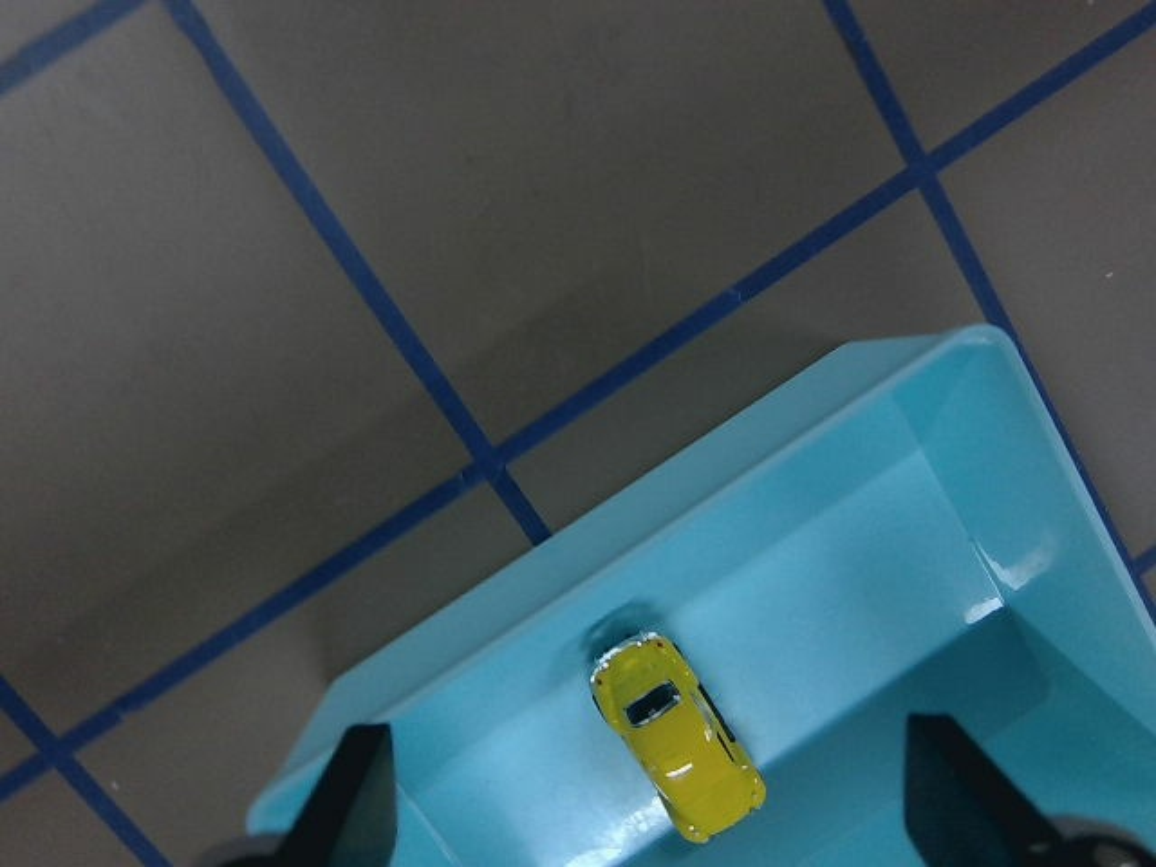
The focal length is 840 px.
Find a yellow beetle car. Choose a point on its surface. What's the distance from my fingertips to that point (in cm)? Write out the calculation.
Where the fingertips would meet: at (643, 736), depth ≈ 16.0 cm
Yellow beetle car: at (652, 699), depth ≈ 38.2 cm
Forward = object depth - fingertip depth = 38.2 - 16.0 = 22.2 cm
Right of the fingertips ≈ 2.1 cm
Down from the fingertips ≈ 6.3 cm
Straight-line distance = √(forward² + right² + down²) = √(22.2² + 2.1² + 6.3²) = 23.2 cm
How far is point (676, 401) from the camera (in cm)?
39.4
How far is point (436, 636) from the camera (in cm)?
35.5
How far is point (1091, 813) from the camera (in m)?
0.38
